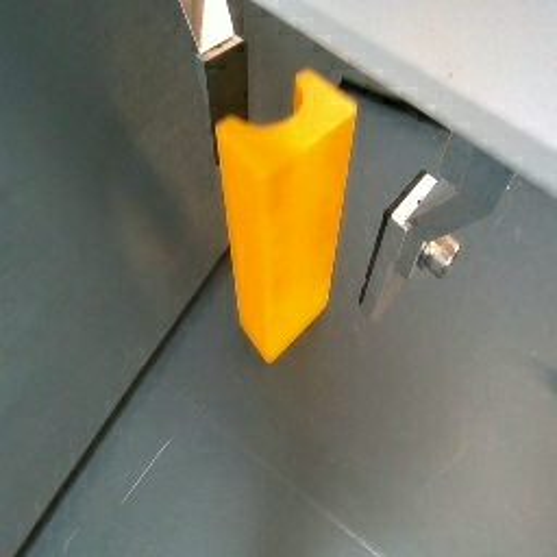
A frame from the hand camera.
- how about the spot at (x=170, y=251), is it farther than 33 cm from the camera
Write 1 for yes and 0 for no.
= 0
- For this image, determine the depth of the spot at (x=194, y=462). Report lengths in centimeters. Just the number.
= 16.7
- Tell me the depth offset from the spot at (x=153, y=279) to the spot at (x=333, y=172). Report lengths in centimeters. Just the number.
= -5.0
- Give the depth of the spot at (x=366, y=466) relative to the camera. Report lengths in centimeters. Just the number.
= 16.5
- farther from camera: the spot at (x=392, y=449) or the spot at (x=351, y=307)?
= spot at (x=351, y=307)
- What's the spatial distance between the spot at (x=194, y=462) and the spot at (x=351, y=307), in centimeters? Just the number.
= 11.0
